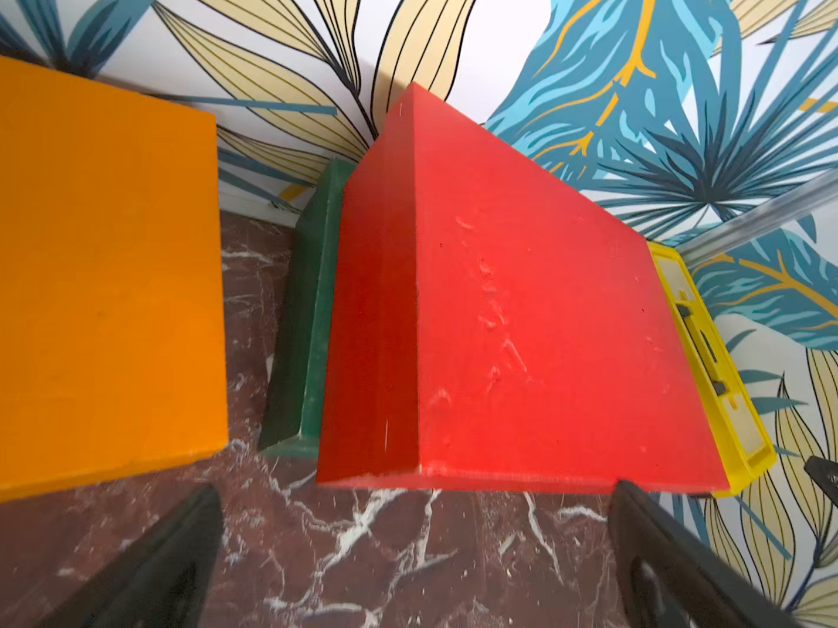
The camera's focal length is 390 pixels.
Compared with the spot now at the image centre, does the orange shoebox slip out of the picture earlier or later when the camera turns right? earlier
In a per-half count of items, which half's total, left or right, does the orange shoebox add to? left
